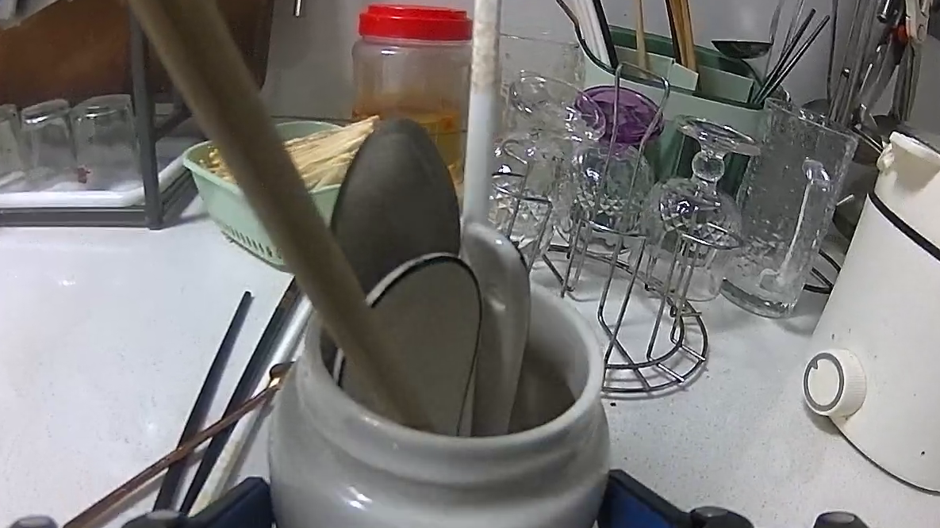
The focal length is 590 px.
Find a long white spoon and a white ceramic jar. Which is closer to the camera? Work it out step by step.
Long white spoon: at (487, 52), depth ≈ 12.4 cm
White ceramic jar: at (435, 457), depth ≈ 9.3 cm
Comparison: 9.3 < 12.4
Closer to the camera: white ceramic jar
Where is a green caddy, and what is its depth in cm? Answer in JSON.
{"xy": [661, 60], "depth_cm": 42.6}
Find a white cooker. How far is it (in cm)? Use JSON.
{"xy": [931, 346], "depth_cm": 22.7}
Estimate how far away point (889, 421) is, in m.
0.260
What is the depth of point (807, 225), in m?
0.322
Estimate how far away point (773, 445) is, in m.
0.287
